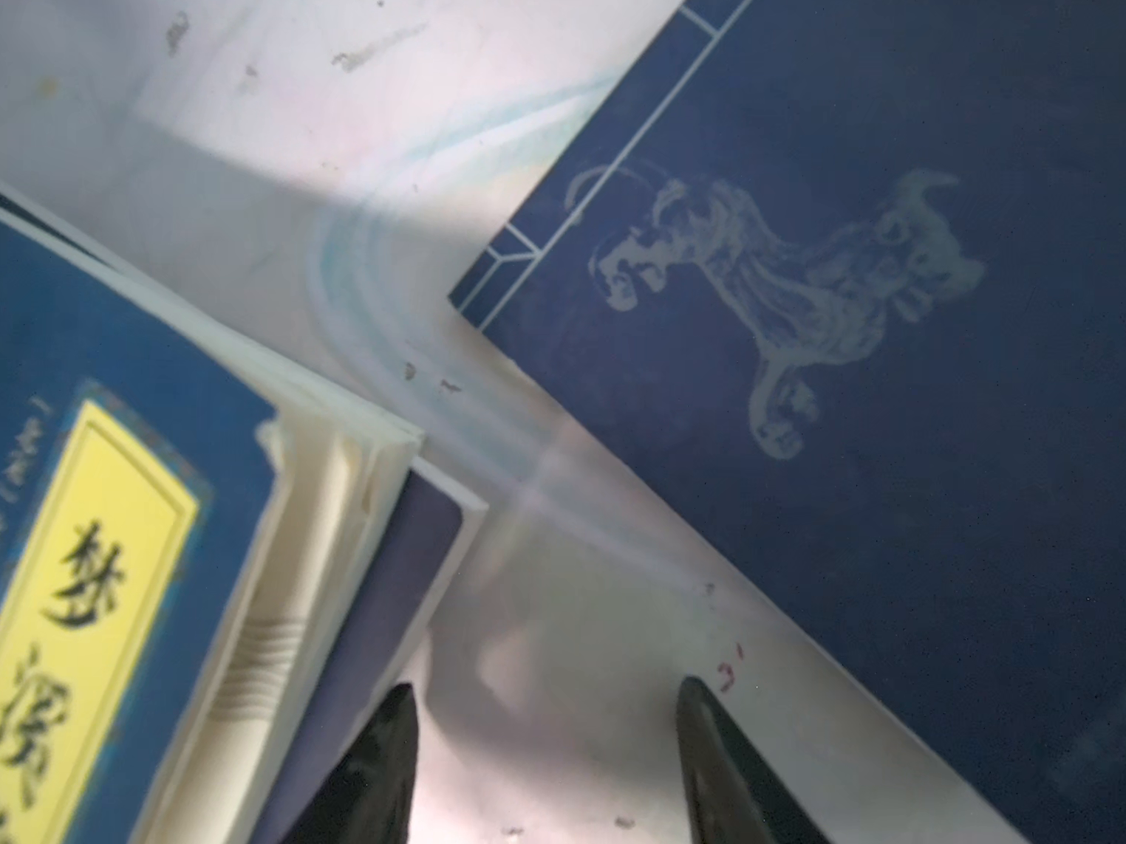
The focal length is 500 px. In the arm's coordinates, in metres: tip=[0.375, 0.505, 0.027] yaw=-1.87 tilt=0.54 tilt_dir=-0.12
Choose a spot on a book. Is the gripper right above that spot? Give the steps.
Book: pixel (860, 273)
Spot straight below the gripper: (533, 676)
Gap right in the picture ≈ 0.061 m
Gap up in the picture ≈ 0.074 m
Picture right, in the arm's axes = (cos(yaw), sin(yaw)) = (cos(-1.87), sin(-1.87)) = (-0.295, -0.956)
Picture up, in the arm's axes = (-sin(yaw), cos(yaw)) = (0.956, -0.295)
Move = gap right × picture right + gap up × picture up = 0.061 × (-0.295, -0.956) + 0.074 × (0.956, -0.295) = (0.053, -0.080) m
Target = tip + move = (0.375, 0.505) + (0.053, -0.080) = (0.428, 0.425) m
Length of the move = √(0.053² + (-0.080)²) = 0.096 m
Lined up (within 0.02 m)? 0.096 ≥ 0.02, so no
